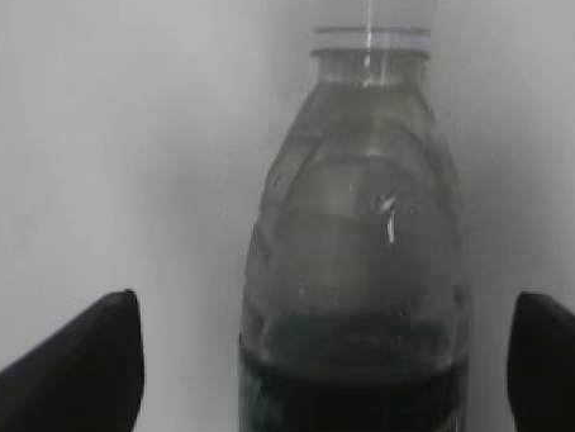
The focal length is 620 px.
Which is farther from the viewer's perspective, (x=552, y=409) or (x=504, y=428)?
(x=504, y=428)

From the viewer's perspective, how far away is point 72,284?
206 mm

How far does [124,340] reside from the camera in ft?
0.37

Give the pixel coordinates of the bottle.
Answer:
(353, 271)

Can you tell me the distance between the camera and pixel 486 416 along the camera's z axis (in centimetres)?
21.0

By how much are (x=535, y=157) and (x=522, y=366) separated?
0.10 m

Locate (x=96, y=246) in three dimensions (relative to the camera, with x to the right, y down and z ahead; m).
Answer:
(-0.061, 0.009, 0.202)

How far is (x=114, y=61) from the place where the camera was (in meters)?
0.19

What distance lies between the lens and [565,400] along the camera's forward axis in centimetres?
9.7

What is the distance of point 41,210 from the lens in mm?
200

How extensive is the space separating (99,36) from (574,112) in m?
0.14

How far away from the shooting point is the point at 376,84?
0.16m

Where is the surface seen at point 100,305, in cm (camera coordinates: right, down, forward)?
(-3.3, 1.6, 11.3)

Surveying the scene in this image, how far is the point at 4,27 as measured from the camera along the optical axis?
188 mm

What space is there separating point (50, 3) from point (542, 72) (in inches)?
5.87

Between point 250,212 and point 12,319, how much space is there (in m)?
0.09

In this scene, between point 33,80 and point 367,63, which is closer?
point 367,63

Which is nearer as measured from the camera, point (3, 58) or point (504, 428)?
point (3, 58)
